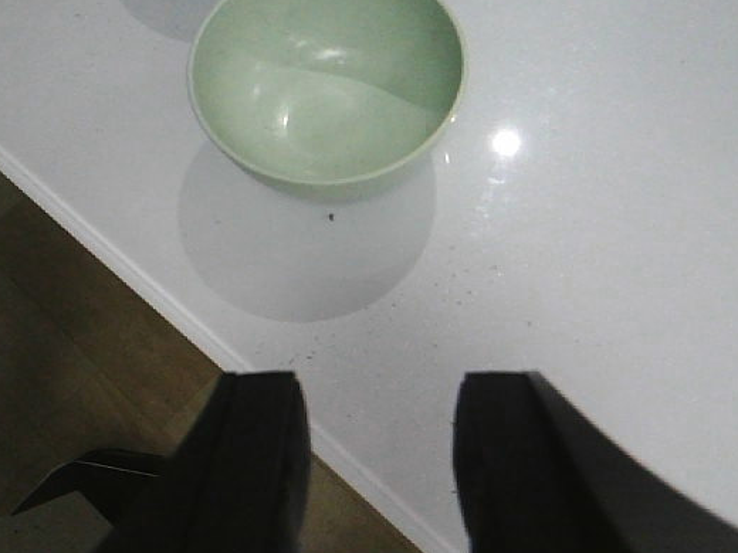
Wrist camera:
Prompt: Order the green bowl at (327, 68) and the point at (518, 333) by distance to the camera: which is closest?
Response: point at (518, 333)

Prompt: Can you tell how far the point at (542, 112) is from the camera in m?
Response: 0.387

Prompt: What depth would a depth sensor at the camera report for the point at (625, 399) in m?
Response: 0.329

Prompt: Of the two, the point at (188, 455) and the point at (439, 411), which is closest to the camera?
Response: point at (188, 455)

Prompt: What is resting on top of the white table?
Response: A pale green bowl.

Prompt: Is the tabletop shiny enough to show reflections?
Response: Yes, it is.

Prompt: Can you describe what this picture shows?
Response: A pale green bowl sits on a glossy white table above a brown floor, with two dark gripper fingers reaching in from the bottom of the view.

